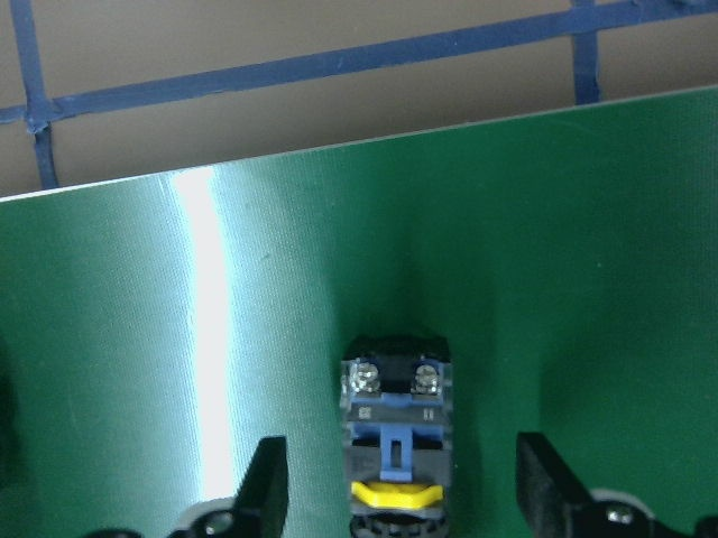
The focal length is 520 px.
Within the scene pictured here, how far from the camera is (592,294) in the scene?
15.7 cm

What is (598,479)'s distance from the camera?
16.2 centimetres

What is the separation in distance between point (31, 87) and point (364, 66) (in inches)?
6.12

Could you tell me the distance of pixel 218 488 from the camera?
18.1 cm

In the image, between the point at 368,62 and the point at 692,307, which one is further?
the point at 368,62

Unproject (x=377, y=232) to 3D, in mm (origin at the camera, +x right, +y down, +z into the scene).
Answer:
(5, -11, 164)

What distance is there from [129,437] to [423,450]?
0.10 metres

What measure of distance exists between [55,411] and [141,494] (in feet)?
0.14

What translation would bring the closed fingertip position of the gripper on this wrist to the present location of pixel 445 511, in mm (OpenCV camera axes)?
(15, 18, 2)

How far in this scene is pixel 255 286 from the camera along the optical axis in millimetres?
171

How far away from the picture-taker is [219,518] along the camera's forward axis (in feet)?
0.35

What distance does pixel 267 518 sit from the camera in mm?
121

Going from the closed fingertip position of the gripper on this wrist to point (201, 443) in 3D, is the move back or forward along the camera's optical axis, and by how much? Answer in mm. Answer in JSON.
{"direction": "forward", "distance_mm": 20}

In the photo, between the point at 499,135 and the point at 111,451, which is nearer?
the point at 499,135

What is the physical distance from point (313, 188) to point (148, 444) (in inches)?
4.22

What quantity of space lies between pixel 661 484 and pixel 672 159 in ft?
0.32

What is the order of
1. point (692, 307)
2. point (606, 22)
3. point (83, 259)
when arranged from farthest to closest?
point (606, 22)
point (83, 259)
point (692, 307)

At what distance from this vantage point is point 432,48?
217 mm

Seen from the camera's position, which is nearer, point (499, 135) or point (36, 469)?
point (499, 135)

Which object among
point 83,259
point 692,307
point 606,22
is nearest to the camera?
point 692,307

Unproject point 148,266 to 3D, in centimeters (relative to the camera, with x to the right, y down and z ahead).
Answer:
(-7.1, -0.1, 17.4)

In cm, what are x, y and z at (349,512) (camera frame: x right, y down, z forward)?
(-0.4, 8.2, 17.4)

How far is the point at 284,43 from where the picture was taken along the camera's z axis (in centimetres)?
22.4

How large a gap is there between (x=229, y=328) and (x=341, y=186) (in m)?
0.06

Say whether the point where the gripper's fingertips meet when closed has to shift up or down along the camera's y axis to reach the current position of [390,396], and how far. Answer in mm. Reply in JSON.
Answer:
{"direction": "up", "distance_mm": 19}

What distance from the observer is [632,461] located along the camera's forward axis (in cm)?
16.0

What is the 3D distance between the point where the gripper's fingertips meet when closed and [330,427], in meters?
0.03
